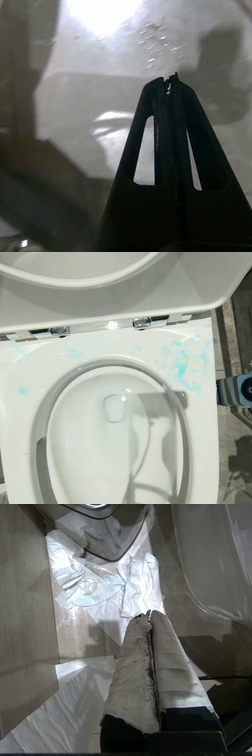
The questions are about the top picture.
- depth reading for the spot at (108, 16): 0.528 metres.
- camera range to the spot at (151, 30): 0.527 metres.
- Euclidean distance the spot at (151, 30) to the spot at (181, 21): 0.051 metres.
